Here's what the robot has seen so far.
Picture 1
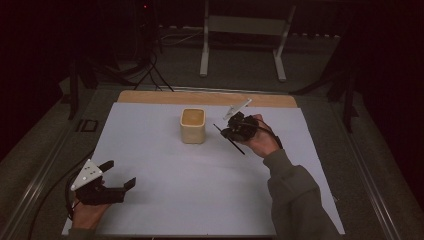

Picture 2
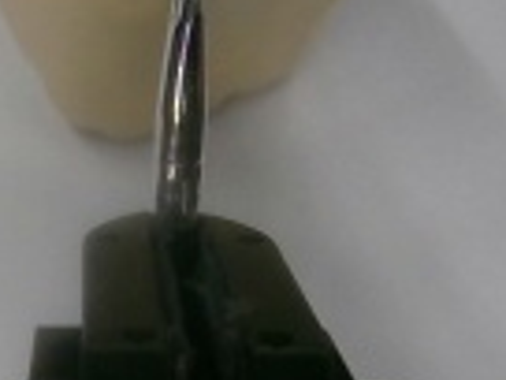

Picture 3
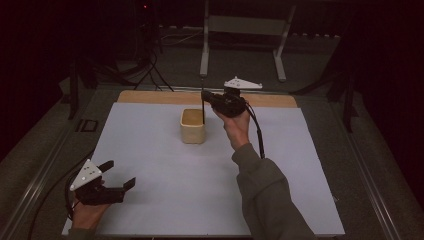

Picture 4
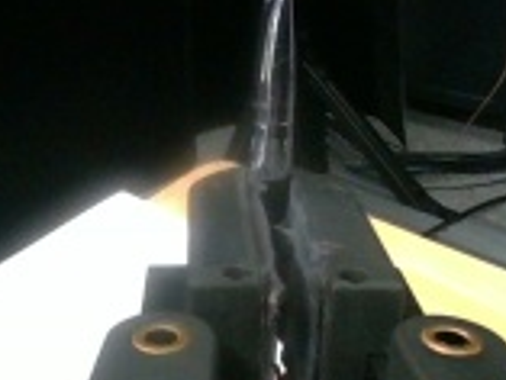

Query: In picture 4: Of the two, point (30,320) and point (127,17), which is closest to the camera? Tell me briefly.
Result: It's point (30,320).
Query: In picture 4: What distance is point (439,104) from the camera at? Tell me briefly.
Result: About 174.9 centimetres from the camera.
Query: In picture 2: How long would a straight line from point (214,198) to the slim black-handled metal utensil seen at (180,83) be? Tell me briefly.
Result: They're about 13.1 centimetres apart.
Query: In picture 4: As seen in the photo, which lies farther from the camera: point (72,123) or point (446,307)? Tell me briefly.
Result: Point (72,123) lies farther out.
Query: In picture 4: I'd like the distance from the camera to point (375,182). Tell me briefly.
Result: Looks like 163.8 centimetres.
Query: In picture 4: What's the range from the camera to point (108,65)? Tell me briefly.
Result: Looks like 84.2 centimetres.
